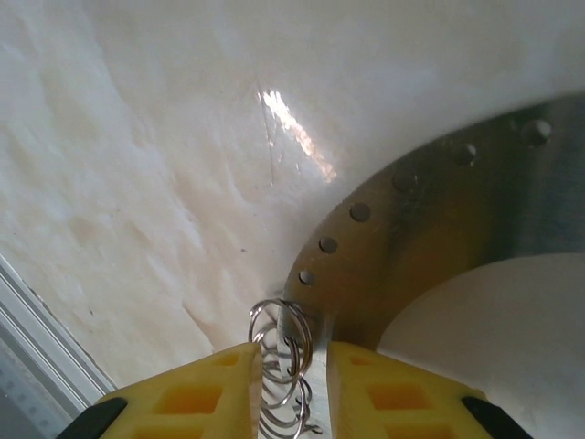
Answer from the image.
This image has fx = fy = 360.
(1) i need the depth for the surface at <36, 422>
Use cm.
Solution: 24.1 centimeters.
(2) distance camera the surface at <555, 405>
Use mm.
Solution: 82 millimeters.
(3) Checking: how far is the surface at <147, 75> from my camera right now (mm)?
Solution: 92 millimeters.
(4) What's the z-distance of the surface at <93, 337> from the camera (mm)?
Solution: 162 millimeters.
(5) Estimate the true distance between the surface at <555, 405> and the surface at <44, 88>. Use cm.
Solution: 16.3 centimeters.
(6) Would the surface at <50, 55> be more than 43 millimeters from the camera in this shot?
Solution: Yes.
